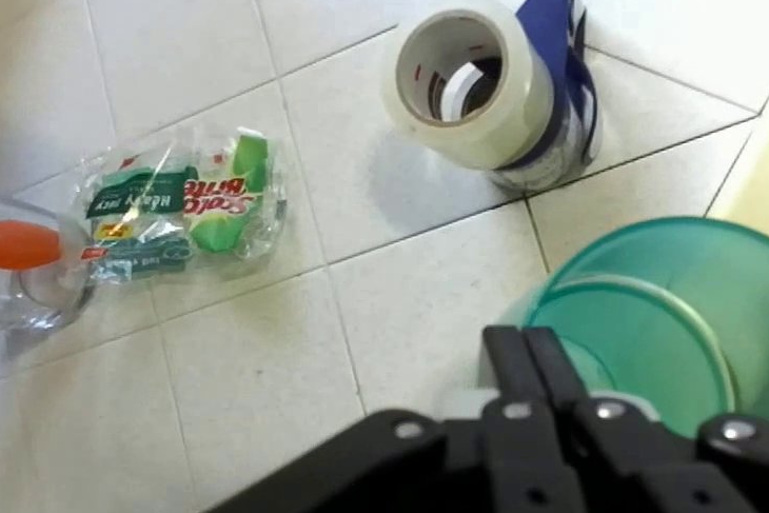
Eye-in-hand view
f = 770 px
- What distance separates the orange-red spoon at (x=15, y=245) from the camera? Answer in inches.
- 16.2 inches, roughly.
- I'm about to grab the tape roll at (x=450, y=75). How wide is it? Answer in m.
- 0.055 meters or so.
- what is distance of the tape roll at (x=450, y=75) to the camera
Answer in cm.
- It's about 31.9 centimeters away.
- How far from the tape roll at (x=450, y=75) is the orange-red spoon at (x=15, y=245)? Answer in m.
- 0.250 meters
